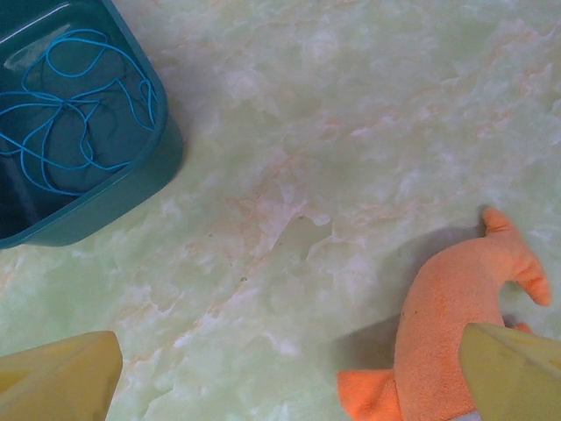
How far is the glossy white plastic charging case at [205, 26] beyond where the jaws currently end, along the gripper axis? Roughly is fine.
This photo doesn't show any glossy white plastic charging case.

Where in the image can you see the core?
I don't see any core in this image.

Fingertips: closer than 2 inches to the orange plush toy at [456, 316]?
no

